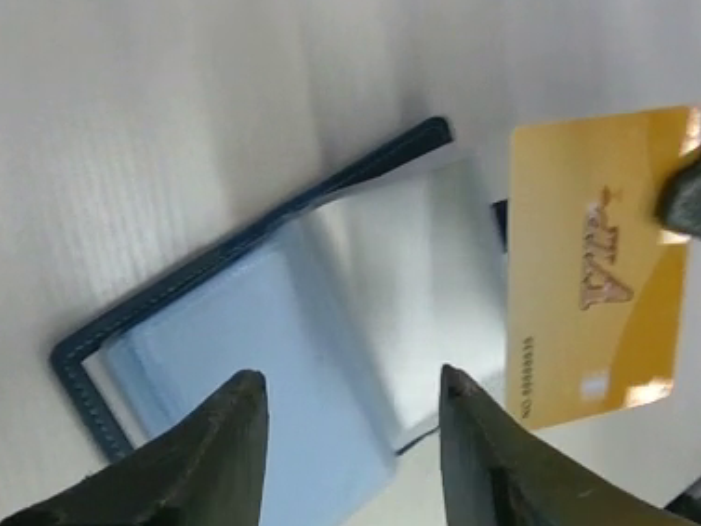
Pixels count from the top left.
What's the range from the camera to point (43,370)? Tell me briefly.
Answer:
Estimated at 18.7 cm.
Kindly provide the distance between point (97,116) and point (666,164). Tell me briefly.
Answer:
I'd say 14.8 cm.
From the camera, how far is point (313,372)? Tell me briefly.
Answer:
23.4 cm or so.
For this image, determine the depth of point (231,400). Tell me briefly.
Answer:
About 12.0 cm from the camera.
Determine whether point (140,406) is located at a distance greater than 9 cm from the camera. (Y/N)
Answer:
Y
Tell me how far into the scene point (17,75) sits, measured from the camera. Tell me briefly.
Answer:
18.1 cm from the camera.
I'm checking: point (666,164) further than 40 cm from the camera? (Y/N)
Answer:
N
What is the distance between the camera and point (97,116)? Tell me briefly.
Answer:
The depth is 19.4 cm.
